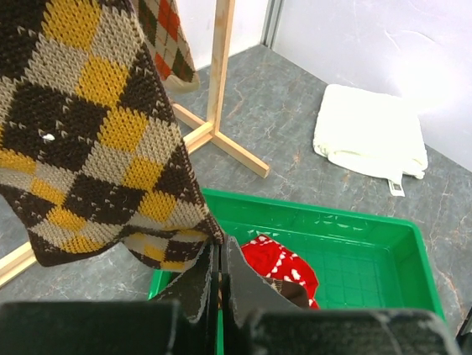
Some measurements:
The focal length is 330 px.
Prompt: Is the green tray at (368, 260) closer to the image's left edge than to its right edge?
Response: no

Prompt: If I poke the white cloth at (368, 132) on its left side, will it slide toward the centre of the photo?
Response: no

